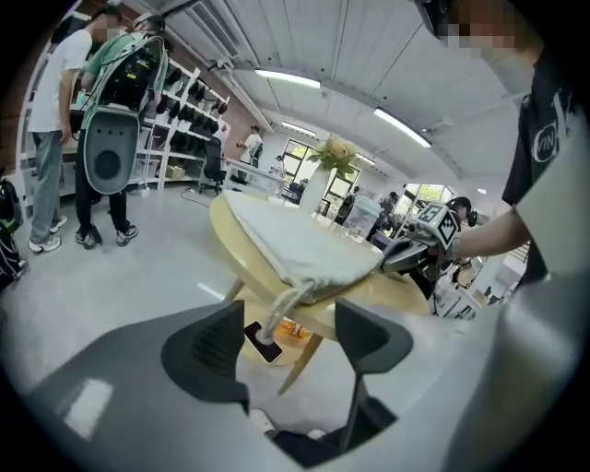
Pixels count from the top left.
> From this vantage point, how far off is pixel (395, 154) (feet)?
10.9 feet
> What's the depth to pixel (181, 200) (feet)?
5.9 feet
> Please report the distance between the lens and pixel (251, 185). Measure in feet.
5.0 feet
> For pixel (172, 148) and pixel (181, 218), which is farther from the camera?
pixel (172, 148)
